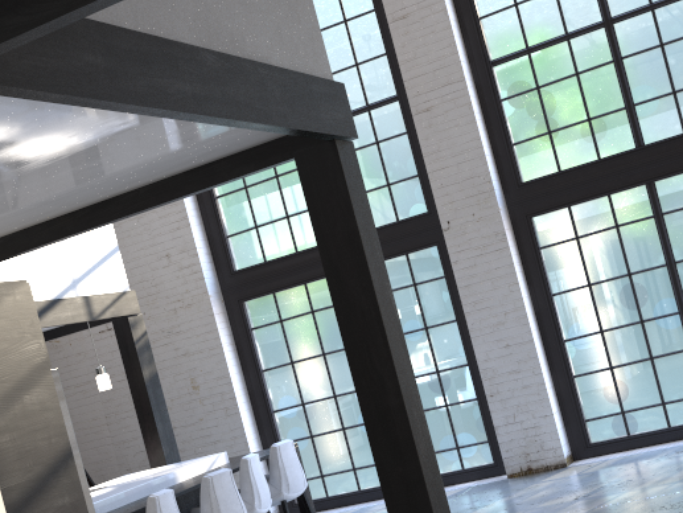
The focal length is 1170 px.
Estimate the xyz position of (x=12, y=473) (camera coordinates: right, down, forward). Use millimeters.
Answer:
(-1385, 913, 4849)

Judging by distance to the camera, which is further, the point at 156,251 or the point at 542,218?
the point at 156,251

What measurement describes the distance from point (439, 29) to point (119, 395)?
15.9ft

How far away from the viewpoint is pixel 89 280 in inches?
356

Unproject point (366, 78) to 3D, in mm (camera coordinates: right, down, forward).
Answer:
(232, -1643, 11096)

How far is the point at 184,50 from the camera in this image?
10.0 ft

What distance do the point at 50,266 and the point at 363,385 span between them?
5.30 m

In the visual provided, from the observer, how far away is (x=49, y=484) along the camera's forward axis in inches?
198

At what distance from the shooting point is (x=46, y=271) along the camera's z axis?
28.2ft

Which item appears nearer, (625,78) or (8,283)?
(8,283)

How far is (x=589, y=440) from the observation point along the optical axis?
10344 mm

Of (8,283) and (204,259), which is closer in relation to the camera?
(8,283)

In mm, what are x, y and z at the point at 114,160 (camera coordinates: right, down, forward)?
(-718, -300, 3729)

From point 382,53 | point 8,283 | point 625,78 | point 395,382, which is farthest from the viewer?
point 382,53

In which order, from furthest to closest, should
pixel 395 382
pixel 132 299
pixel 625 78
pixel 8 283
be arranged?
pixel 625 78, pixel 132 299, pixel 8 283, pixel 395 382

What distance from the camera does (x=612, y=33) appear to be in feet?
33.4

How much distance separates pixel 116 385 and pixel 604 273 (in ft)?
16.5

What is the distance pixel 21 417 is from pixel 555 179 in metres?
6.43

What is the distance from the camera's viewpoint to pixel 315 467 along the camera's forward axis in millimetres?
11450

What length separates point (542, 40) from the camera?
1045cm

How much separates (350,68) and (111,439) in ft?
14.7

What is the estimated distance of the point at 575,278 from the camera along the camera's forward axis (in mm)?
10390

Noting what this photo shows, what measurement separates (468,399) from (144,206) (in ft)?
22.8
